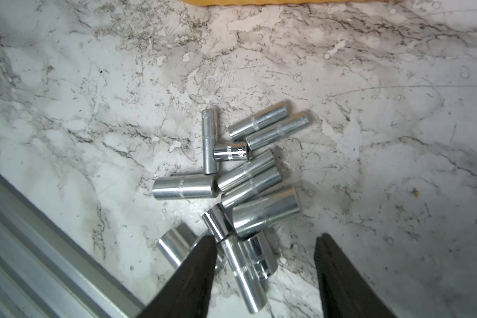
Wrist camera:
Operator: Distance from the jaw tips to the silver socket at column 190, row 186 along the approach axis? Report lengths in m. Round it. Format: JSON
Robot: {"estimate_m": 0.05}
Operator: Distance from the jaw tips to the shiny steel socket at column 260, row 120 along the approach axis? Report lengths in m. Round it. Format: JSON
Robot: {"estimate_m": 0.08}
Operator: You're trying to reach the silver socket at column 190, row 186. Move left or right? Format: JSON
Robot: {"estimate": "left"}
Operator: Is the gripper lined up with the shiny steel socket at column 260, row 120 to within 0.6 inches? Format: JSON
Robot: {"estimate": false}
